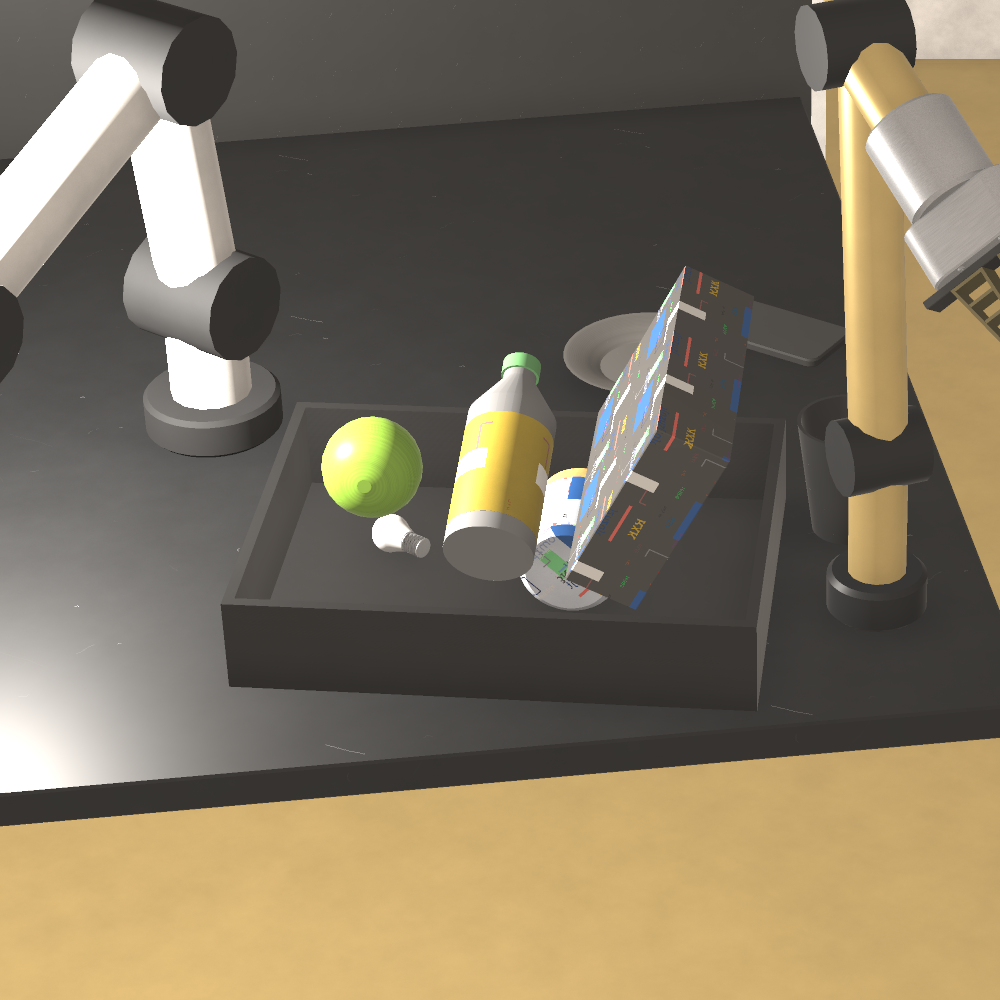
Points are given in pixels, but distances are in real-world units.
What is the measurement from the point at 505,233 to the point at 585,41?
277mm

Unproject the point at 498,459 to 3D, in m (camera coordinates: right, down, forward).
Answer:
(-0.001, -0.031, 2.614)

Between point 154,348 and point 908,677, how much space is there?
32.45 inches

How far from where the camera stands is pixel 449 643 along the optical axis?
2.559 meters

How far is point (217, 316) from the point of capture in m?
2.824

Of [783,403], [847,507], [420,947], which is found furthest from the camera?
[420,947]

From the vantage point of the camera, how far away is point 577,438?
2.791 meters

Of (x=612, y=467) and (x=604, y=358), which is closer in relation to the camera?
(x=612, y=467)

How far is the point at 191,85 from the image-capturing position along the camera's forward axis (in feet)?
8.896

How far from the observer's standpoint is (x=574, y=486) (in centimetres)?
267.7

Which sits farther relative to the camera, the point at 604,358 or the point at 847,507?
the point at 604,358

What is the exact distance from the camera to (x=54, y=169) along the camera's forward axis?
8.718ft

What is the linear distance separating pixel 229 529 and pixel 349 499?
13.3 cm

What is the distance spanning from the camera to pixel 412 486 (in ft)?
8.931

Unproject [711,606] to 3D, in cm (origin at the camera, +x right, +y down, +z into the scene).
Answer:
(16.4, 8.2, 266.8)

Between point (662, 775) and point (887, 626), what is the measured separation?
110.5 centimetres

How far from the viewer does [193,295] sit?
2.825 meters
